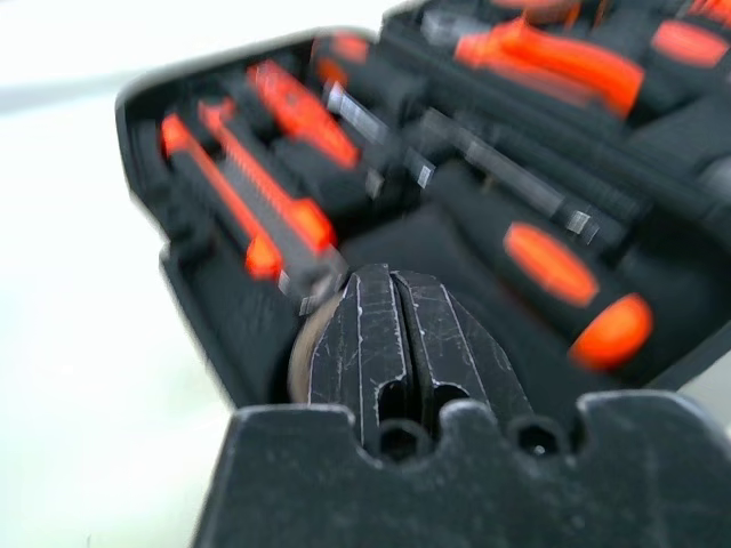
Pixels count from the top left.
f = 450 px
the spot at (61,424) camera range (centimeters)	12
the spot at (388,436) camera range (centimeters)	6
the spot at (633,315) camera range (centimeters)	11
the spot at (575,247) camera range (centimeters)	13
the spot at (483,520) camera range (centimeters)	4
the spot at (605,233) camera range (centimeters)	14
